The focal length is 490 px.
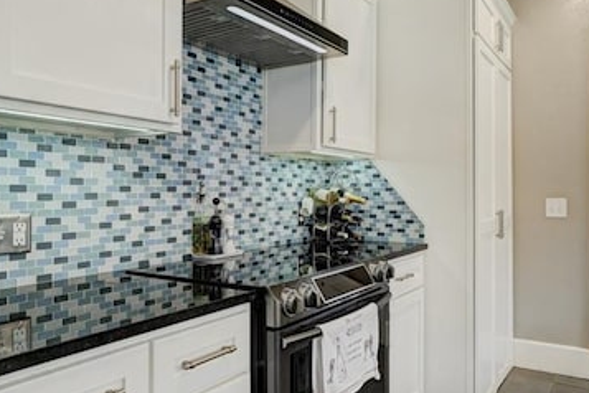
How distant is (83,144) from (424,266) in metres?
1.74

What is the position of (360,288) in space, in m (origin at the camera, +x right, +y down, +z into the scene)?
(0.26, 0.35, 1.84)

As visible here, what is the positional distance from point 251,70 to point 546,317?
2.51 metres

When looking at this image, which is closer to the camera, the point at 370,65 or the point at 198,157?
the point at 198,157

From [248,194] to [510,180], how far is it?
74.8 inches

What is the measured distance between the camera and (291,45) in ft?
6.79

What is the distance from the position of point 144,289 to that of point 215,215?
69cm

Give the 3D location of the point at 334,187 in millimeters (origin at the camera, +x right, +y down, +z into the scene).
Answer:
(255, -56, 2975)

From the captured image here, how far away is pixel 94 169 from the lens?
1.76m

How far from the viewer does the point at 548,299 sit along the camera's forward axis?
3.14m

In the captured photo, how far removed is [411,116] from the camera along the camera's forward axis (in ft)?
8.65

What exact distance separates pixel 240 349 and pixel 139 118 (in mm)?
752

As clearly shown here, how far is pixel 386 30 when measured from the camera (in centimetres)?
272

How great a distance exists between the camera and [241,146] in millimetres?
2362

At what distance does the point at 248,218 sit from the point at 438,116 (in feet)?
3.72

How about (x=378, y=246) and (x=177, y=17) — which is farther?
(x=378, y=246)

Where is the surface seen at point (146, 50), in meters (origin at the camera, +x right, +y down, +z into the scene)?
(-0.44, -0.44, 1.54)

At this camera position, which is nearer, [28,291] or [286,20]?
[28,291]

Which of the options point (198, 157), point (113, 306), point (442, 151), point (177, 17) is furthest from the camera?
point (442, 151)

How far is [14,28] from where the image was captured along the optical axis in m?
1.24

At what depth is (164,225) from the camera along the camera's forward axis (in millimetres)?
2005

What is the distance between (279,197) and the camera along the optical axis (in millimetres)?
2605

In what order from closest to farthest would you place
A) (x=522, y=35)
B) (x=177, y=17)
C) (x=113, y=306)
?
(x=113, y=306), (x=177, y=17), (x=522, y=35)
